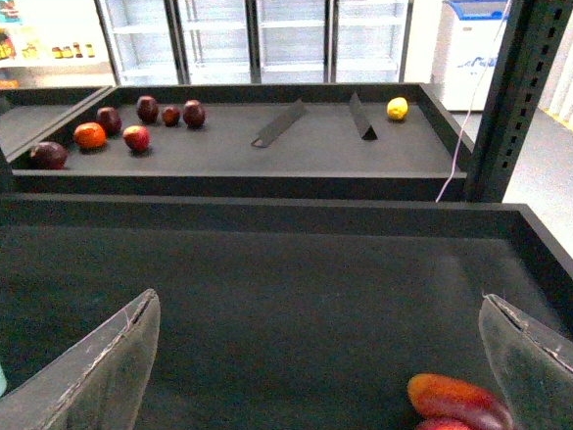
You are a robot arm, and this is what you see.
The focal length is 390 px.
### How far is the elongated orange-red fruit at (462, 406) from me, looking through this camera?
43.6 centimetres

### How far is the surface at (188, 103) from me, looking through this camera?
127.2 centimetres

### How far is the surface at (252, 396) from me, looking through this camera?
50.7 centimetres

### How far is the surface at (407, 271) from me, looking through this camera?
70.4 centimetres

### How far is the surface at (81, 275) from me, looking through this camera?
71.5 centimetres

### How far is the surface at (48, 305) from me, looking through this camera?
65.4 centimetres

